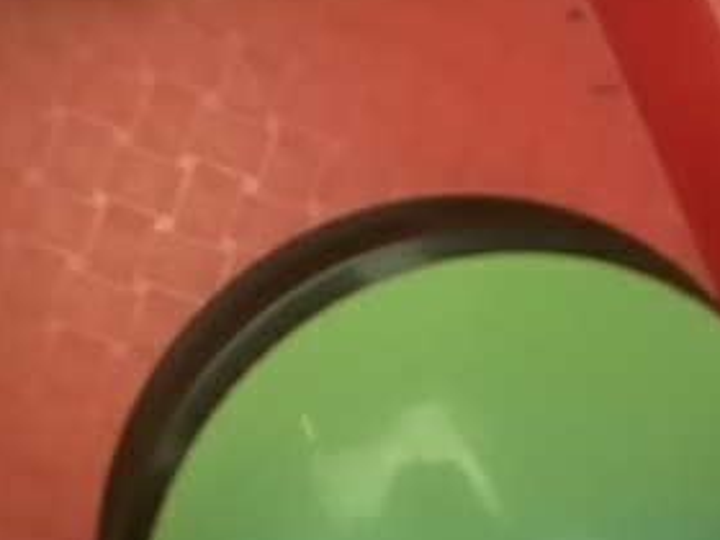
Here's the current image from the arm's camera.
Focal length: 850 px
> Find the distance between point <317, 45> and the camera.
11.3 centimetres.
> For this image, determine the depth of point <687, 73>.
10.6 centimetres.
> Please report the distance between the lens and point <142, 209>.
11.0 centimetres.
> Depth order question: does point <423, 513> come after point <456, 178> going away from the camera? (Y/N)
N.
